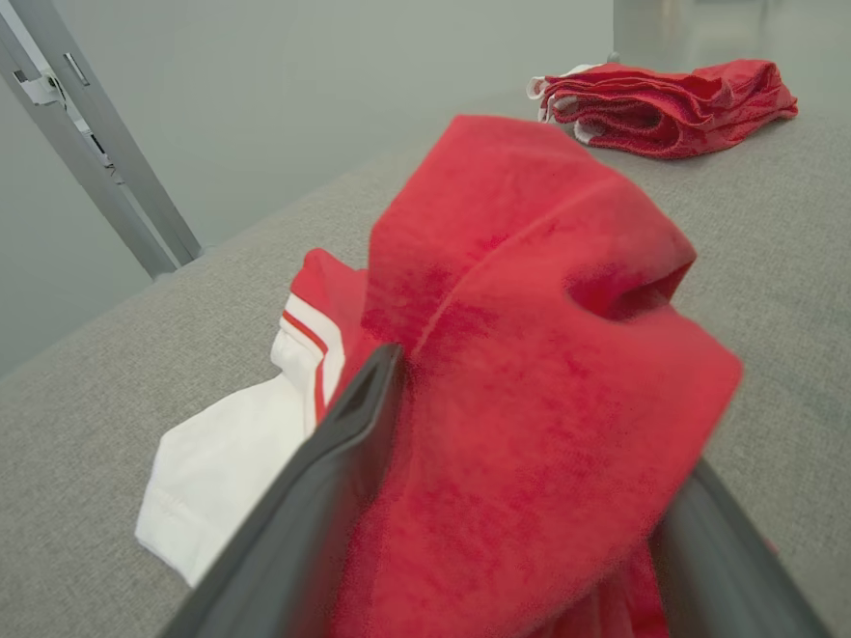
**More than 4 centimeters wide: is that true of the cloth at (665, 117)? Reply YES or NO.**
YES

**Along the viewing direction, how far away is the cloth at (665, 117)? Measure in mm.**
320 millimeters.

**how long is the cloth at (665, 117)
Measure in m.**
I'd say 0.213 meters.

